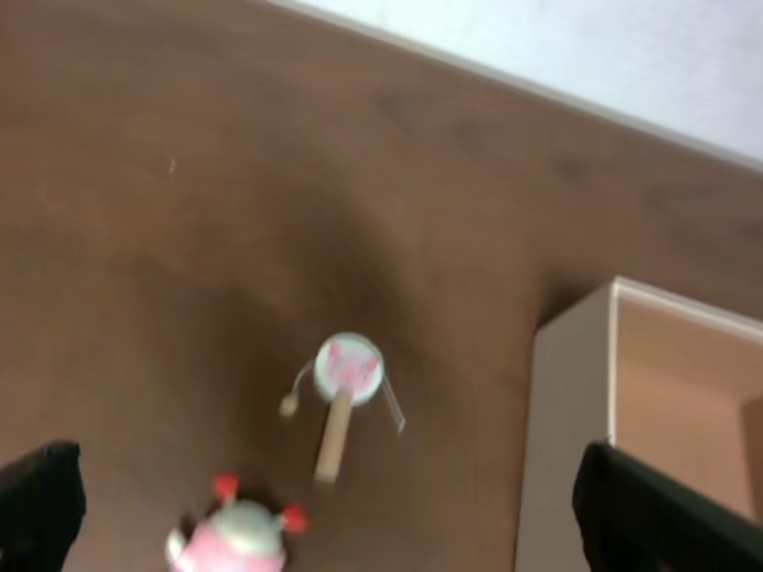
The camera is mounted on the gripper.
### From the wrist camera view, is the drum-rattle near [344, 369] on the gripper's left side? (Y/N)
N

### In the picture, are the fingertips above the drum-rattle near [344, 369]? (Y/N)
N

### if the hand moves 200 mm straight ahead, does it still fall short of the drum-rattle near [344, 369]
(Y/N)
Y

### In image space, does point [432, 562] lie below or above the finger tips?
below

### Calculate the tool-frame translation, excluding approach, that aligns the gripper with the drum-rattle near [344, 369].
right: 16 mm, down: 147 mm

